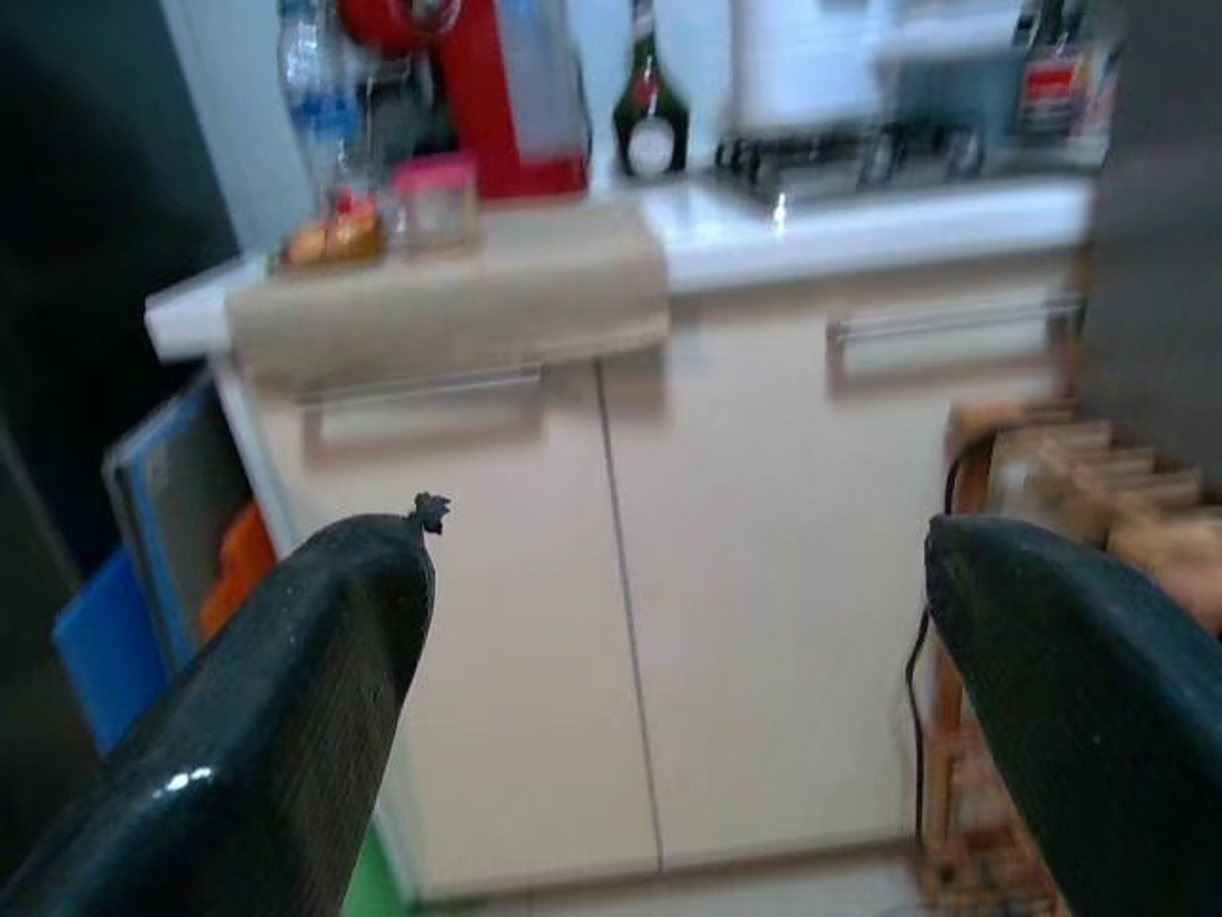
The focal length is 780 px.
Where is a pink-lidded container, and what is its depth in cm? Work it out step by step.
Pixel: (434, 186)
Edges: (400, 205), (476, 198)
Apparent span = √((476 − 400)² + (205 − 198)²) = 76 px
Physical span ≈ 5.9 cm
Distance from the camera = focal length × physical span / apparent span = 780 × 5.9 / 76 = 60.6 cm
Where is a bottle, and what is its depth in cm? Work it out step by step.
Pixel: (316, 75)
Edges: (288, 110), (358, 92)
Apparent span = √((358 − 288)² + (110 − 92)²) = 72 px
Physical span ≈ 6.5 cm
Distance from the camera = focal length × physical span / apparent span = 780 × 6.5 / 72 = 70.4 cm
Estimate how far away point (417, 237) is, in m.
0.617
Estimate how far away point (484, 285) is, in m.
0.572
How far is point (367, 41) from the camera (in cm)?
83.7
